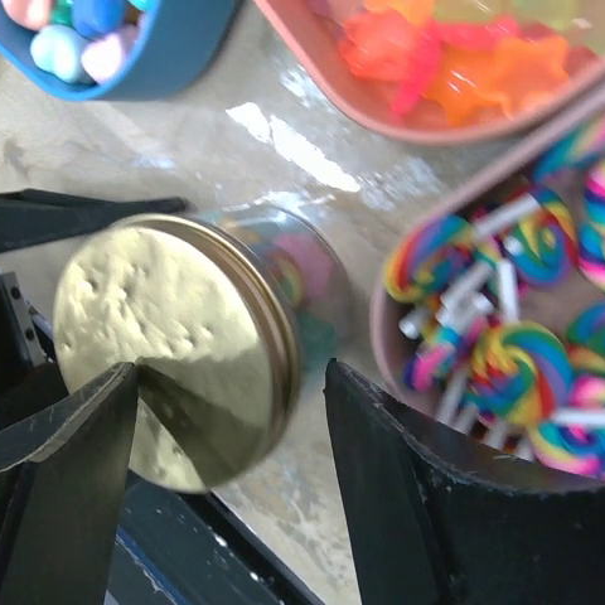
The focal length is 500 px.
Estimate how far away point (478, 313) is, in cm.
11.7
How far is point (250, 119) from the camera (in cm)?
17.8
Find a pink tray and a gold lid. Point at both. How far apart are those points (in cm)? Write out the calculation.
Pink tray: pixel (308, 32), depth: about 12.7 cm
Gold lid: pixel (148, 299), depth: about 13.8 cm
Offset across the image: about 8.1 cm
Depth offset = 13.8 - 12.7 = 1.1 cm
Distance = sqrt(offset across the image^2 + depth offset^2) = sqrt(8.1^2 + 1.1^2) = 8.2 cm
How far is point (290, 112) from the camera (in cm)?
16.9
